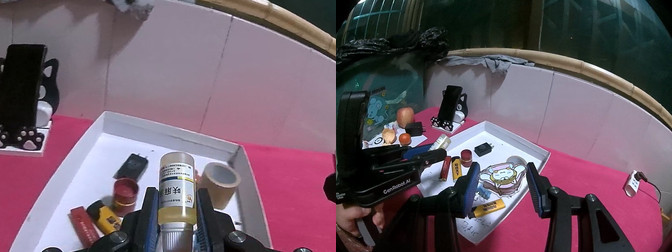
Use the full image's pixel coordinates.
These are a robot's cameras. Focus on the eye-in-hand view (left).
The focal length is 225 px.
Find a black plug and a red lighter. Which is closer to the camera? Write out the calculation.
Black plug: pixel (132, 166), depth ≈ 30.0 cm
Red lighter: pixel (83, 226), depth ≈ 21.0 cm
Compare the depths: 21.0 < 30.0
Answer: red lighter
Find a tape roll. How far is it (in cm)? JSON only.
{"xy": [219, 184], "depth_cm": 27.0}
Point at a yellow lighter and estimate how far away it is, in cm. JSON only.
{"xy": [103, 213], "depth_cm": 22.9}
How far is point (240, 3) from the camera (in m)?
0.324
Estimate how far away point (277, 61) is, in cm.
36.9
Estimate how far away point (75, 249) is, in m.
0.196
